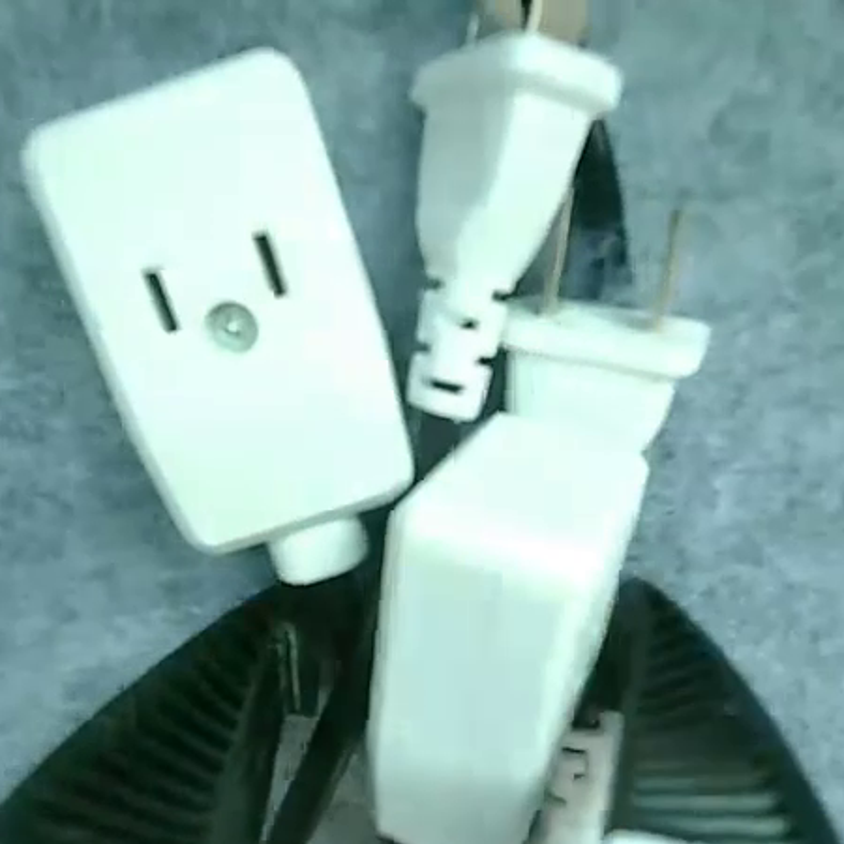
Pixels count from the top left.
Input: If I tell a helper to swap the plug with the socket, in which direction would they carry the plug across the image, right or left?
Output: Left.
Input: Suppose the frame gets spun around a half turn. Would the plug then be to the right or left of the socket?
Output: Left.
